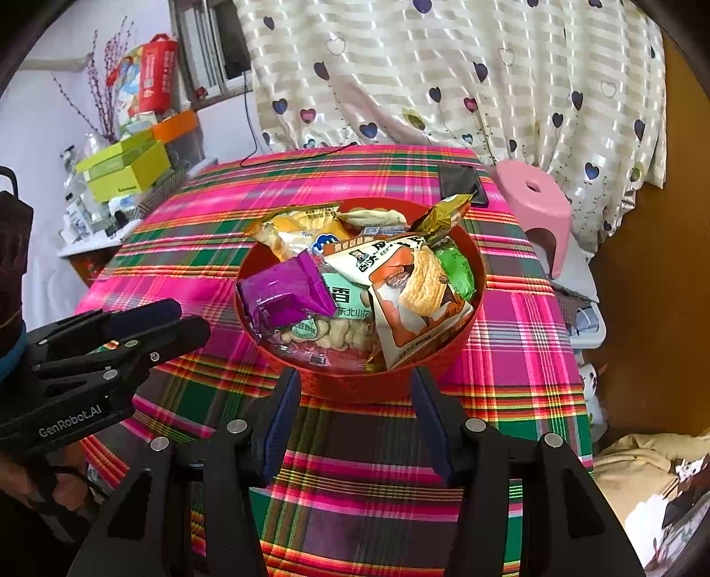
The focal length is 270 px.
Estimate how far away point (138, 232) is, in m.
0.464
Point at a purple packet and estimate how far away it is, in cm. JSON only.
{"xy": [282, 295], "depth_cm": 17.1}
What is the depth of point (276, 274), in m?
0.183
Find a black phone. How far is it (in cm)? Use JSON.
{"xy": [457, 179], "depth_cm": 41.6}
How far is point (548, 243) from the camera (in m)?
0.535
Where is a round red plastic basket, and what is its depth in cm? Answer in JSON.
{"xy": [390, 385], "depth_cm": 16.6}
